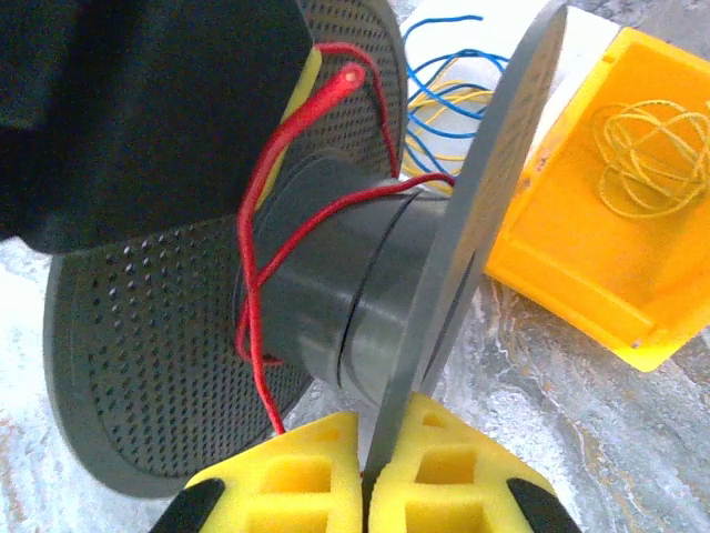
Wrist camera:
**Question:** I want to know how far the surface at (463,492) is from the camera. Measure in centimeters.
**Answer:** 6.0 cm.

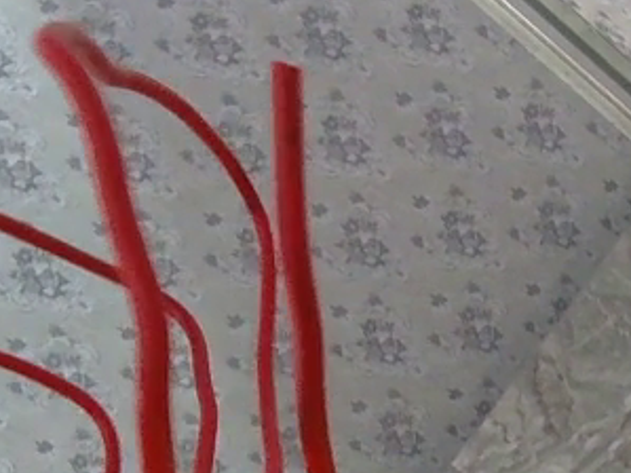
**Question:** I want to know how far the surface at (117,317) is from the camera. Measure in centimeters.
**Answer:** 69.0 cm.

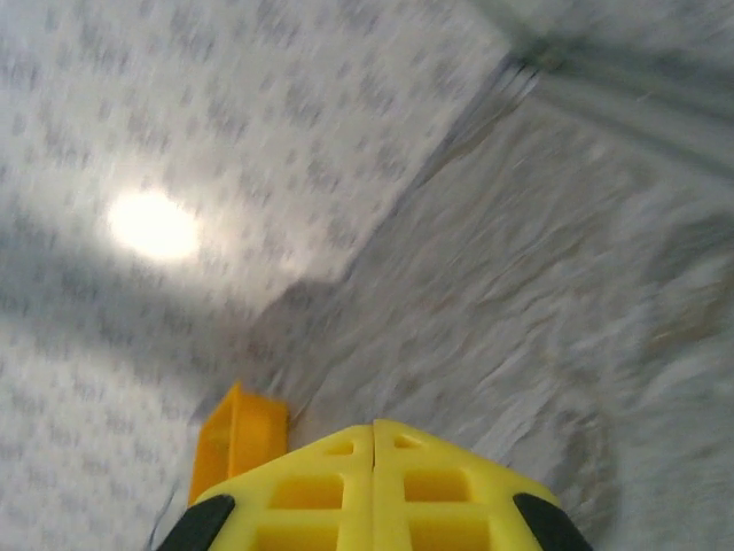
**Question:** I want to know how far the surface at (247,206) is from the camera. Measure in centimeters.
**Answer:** 56.3 cm.

